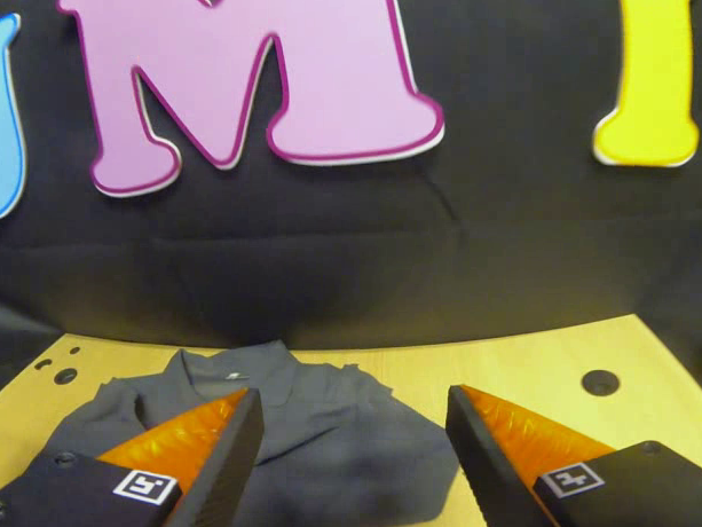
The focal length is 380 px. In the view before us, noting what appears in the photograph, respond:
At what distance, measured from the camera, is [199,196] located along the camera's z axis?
34.2cm

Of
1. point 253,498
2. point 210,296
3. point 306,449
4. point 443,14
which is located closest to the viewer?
point 443,14

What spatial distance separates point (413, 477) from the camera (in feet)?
1.001

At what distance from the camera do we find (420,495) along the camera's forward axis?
11.21 inches

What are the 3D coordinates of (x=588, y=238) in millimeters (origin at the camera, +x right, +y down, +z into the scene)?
(287, -28, 378)

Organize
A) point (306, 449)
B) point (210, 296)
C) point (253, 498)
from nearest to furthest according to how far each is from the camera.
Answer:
1. point (253, 498)
2. point (306, 449)
3. point (210, 296)

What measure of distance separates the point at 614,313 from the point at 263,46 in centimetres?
61.7

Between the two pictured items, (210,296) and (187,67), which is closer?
(187,67)

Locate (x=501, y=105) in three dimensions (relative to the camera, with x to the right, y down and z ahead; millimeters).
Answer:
(141, -163, 291)

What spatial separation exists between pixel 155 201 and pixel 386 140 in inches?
9.72

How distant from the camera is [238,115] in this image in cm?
29.4

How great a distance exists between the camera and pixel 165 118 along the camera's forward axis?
0.971ft

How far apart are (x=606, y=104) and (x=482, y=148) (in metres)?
0.156

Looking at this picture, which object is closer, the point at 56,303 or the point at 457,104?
the point at 457,104

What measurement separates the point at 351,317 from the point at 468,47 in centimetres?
37.9

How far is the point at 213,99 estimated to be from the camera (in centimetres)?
28.5

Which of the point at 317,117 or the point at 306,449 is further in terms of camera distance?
the point at 306,449

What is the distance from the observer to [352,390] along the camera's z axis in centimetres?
43.5

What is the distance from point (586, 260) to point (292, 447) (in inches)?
17.12

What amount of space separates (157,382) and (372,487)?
1.203ft

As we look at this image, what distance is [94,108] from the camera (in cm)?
28.0

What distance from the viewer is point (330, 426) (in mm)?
386

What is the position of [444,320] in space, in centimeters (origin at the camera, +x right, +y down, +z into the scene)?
(12.5, 8.7, 47.3)
